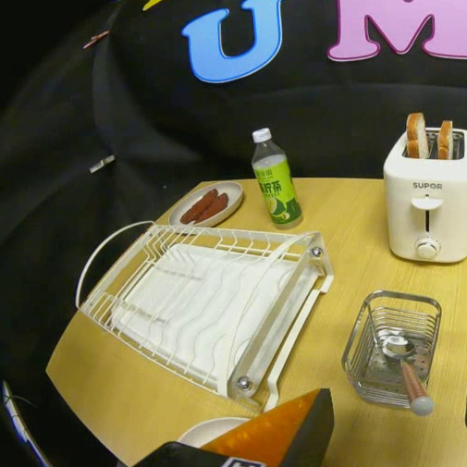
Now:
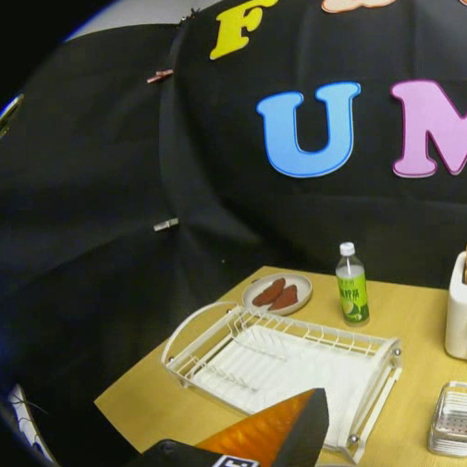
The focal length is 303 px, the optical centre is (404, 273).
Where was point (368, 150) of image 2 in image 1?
[300, 44]
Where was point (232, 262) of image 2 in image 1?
[173, 186]
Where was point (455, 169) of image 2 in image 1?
[402, 49]
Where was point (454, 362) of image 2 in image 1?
[401, 264]
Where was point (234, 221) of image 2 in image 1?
[168, 144]
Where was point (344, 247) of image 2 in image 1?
[257, 133]
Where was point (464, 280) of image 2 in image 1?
[406, 153]
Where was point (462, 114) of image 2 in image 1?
out of view
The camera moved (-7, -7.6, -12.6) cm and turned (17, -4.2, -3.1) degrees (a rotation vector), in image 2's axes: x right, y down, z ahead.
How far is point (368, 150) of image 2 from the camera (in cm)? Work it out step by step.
Same point in image 1: (300, 44)
Lens distortion: too large to triangulate
Estimated depth ≈ 72.8 cm
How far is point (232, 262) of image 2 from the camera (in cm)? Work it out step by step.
Same point in image 1: (173, 186)
Lens distortion: too large to triangulate
Estimated depth ≈ 103.2 cm
